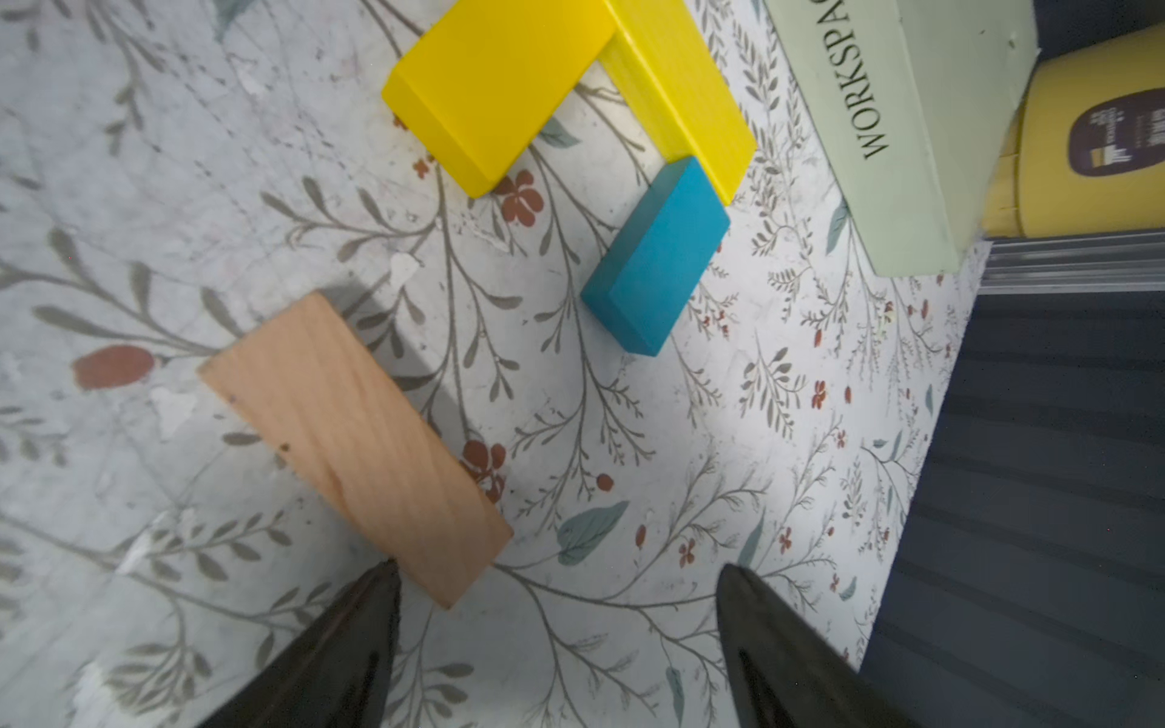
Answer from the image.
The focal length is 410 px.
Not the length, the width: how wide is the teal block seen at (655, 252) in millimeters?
33mm
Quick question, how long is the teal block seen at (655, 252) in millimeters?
63mm
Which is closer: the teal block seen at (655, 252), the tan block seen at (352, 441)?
the tan block
